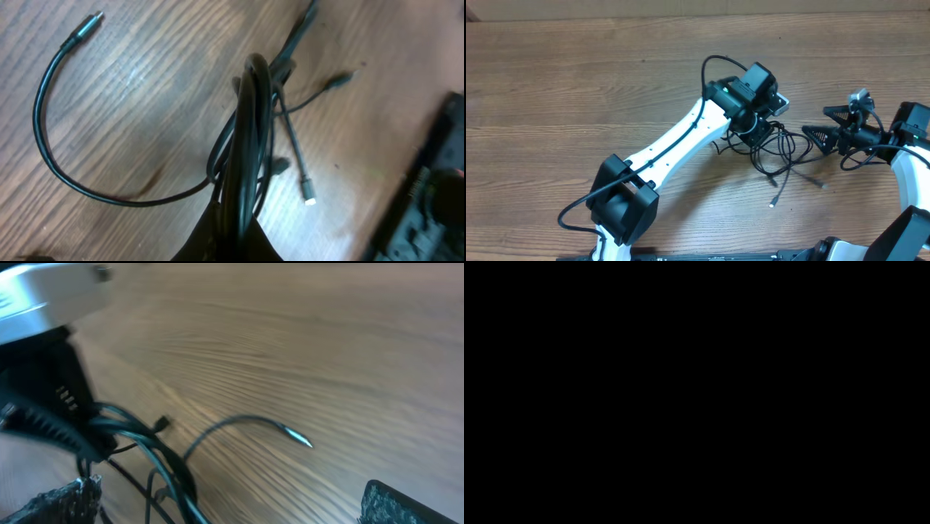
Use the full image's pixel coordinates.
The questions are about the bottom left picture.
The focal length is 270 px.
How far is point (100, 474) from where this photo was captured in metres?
0.380

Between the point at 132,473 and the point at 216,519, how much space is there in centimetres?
14.6

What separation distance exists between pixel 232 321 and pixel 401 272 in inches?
11.13

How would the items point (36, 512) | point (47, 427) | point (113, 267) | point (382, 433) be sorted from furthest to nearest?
point (113, 267) > point (382, 433) > point (47, 427) > point (36, 512)

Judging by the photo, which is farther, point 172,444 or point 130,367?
point 130,367

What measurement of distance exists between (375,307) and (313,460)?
249 millimetres

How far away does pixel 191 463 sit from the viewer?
12.88 inches

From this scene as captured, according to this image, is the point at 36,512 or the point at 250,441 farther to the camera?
the point at 250,441

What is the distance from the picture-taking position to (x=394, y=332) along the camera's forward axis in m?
0.331

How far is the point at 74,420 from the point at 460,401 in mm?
324

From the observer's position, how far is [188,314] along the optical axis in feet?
1.966

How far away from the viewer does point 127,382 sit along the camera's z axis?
1.682 feet

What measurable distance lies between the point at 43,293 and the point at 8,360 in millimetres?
59

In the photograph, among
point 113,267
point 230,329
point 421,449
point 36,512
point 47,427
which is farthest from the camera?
point 113,267

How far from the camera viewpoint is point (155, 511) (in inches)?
11.98

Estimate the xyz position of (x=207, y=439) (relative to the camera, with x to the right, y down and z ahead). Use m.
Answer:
(-0.031, 0.060, 0.342)

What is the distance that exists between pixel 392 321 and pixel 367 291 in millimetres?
86

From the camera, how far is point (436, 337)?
0.302 metres

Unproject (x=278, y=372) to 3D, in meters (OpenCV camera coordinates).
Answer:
(0.064, -0.028, 0.367)

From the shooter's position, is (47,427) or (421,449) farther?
(421,449)

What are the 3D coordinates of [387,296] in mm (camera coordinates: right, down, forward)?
(225, -141, 379)

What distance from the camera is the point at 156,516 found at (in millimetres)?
298

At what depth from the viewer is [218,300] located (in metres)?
0.582
